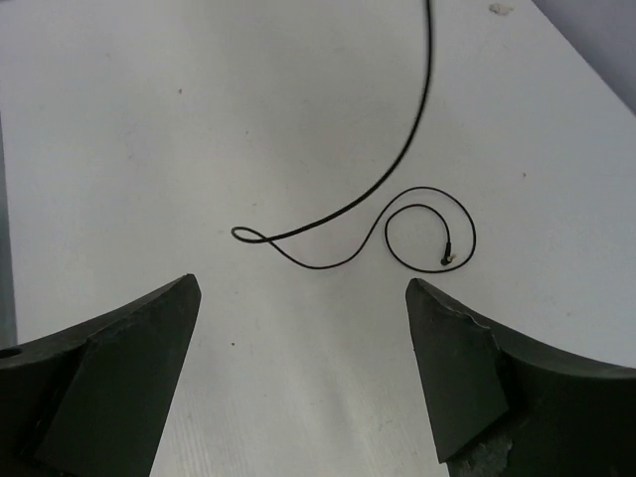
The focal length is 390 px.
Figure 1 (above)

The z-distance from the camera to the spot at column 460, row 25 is 20.2 inches.
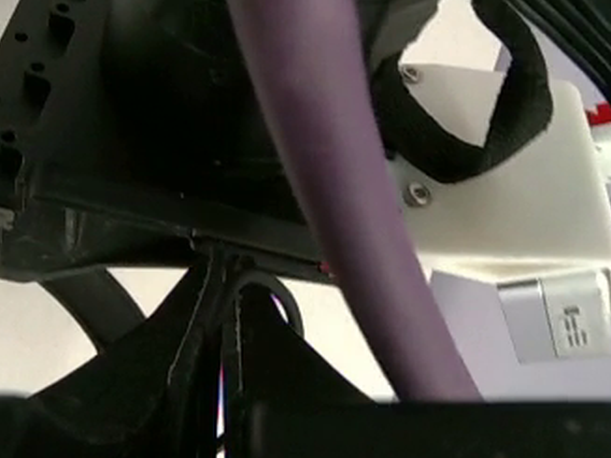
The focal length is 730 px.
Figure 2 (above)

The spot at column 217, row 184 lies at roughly 5.6 inches from the camera.
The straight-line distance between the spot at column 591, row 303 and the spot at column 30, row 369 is 12.1 inches.
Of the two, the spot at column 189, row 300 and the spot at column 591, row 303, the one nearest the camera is the spot at column 189, row 300.
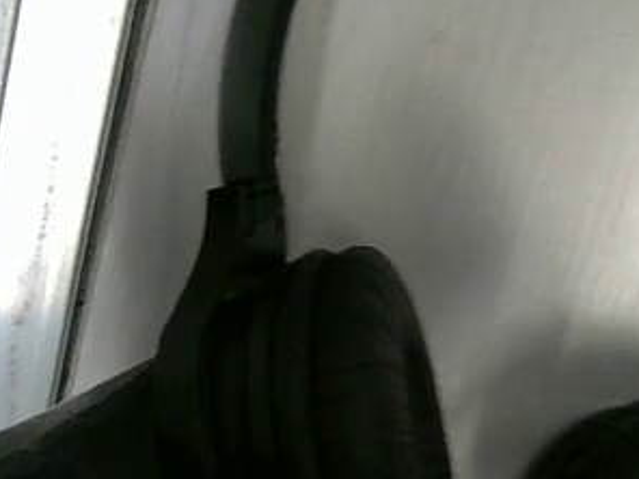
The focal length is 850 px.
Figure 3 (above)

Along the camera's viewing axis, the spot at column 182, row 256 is 6.9 inches out.
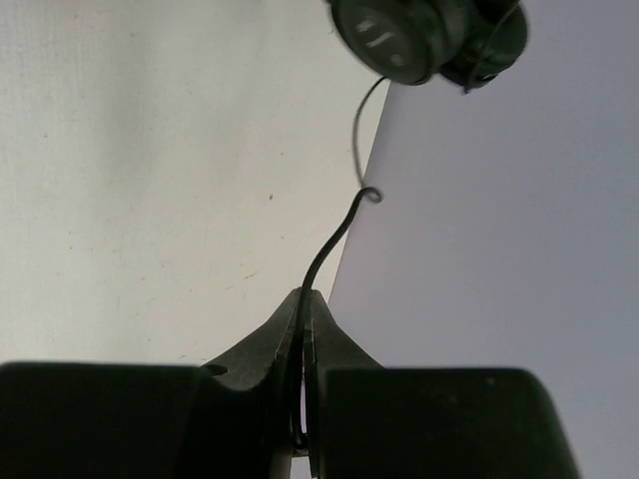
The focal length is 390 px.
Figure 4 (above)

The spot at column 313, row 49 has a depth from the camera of 17.3 inches.
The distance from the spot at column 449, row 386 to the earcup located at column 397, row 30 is 8.3 inches.
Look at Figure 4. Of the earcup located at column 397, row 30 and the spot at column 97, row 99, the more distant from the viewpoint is the spot at column 97, row 99.
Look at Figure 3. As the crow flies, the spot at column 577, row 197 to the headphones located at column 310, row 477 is 3.5 inches.
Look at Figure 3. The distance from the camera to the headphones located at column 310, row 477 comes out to 4.7 inches.
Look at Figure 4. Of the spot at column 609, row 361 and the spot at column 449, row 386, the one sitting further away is the spot at column 609, row 361.
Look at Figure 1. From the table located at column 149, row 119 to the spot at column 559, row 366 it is 19.9 inches.
